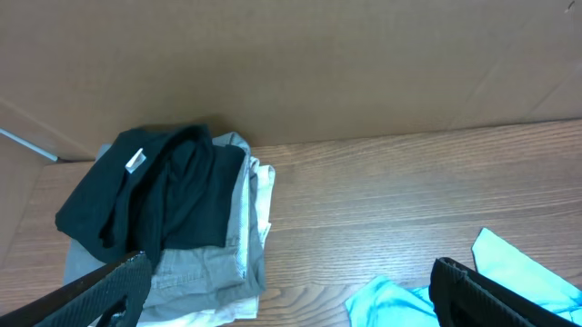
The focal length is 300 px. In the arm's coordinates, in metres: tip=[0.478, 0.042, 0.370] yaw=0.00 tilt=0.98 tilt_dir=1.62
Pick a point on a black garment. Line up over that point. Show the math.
Black garment: pixel (150, 210)
Spot straight below the gripper: (309, 319)
Gap right in the image ≈ -0.193 m
Gap up in the image ≈ 0.114 m
Image right, in the arm's axes = (cos(yaw), sin(yaw)) = (cos(0.00), sin(0.00)) = (1.000, 0.000)
Image up, in the arm's axes = (-sin(yaw), cos(yaw)) = (0.000, 1.000)
Move = gap right × image right + gap up × image up = -0.193 × (1.000, 0.000) + 0.114 × (0.000, 1.000) = (-0.193, 0.114) m
New position = tip + move = (0.478, 0.042) + (-0.193, 0.114) = (0.285, 0.156) m
Distance to move = √((-0.193)² + 0.114²) = 0.224 m
Already lined up (within 0.02 m)? 0.224 ≥ 0.02, so no
